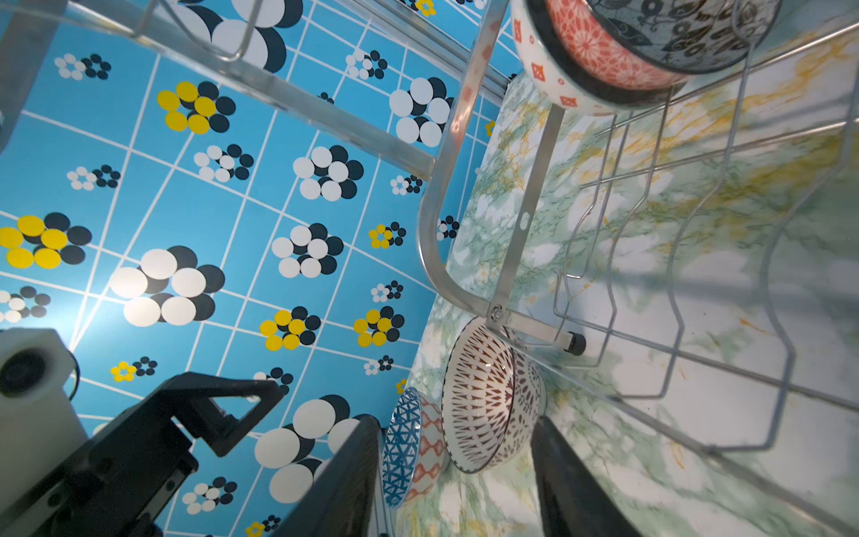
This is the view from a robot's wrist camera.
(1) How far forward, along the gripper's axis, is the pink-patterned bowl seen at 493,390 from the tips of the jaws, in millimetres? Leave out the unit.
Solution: 146
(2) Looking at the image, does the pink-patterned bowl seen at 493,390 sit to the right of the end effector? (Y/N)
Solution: Y
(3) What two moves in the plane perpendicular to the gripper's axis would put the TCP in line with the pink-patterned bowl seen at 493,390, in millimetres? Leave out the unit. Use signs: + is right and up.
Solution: (44, -144)
